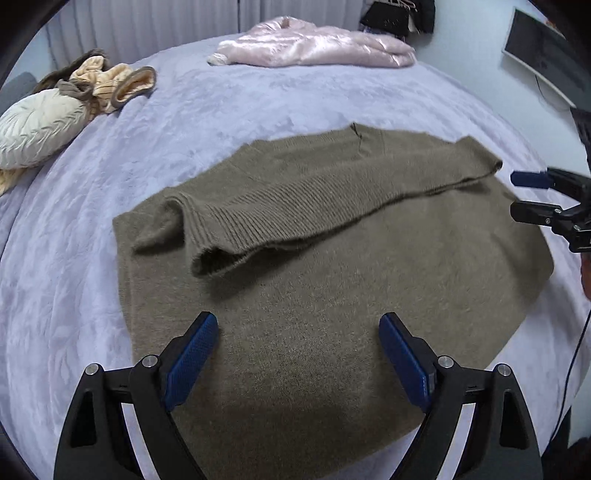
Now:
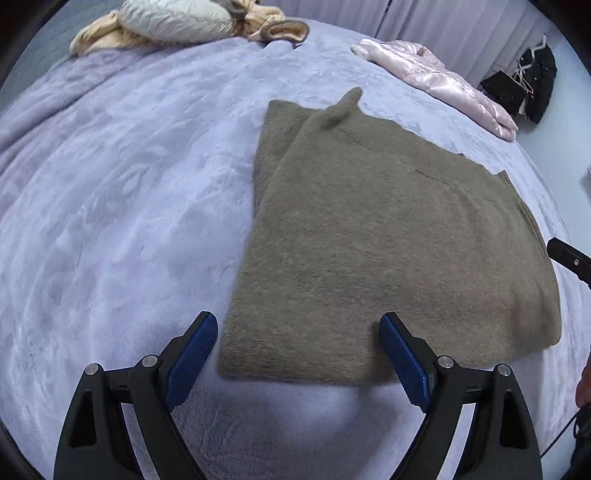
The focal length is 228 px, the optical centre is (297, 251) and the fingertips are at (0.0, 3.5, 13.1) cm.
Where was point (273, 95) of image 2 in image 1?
[119, 198]
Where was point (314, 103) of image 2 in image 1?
[163, 176]
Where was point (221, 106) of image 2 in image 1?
[82, 247]
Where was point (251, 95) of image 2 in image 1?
[102, 211]
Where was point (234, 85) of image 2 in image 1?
[86, 209]
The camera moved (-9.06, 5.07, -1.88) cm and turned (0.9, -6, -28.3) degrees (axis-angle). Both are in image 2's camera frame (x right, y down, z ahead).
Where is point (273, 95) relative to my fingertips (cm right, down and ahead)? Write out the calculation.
Same point in image 1: (119, 198)
Lens distortion: too large to triangulate
Depth by eye: about 22.0 cm
Right of the camera: about -2.8 cm
Down from the camera: about -18.3 cm
Offset = (right, down, depth) - fingertips = (-2.8, -18.3, 22.0) - (0.0, 3.5, 13.1) = (-2.8, -21.8, 8.9) cm
Between the fingers? no
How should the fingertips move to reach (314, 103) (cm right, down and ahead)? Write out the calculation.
Same point in image 1: (163, 176)
Lens distortion: too large to triangulate
Depth by eye: about 23.9 cm
Right of the camera: about 2.2 cm
Down from the camera: about -18.3 cm
Offset = (right, down, depth) - fingertips = (2.2, -18.3, 23.9) - (0.0, 3.5, 13.1) = (2.2, -21.8, 10.8) cm
Between the fingers? no
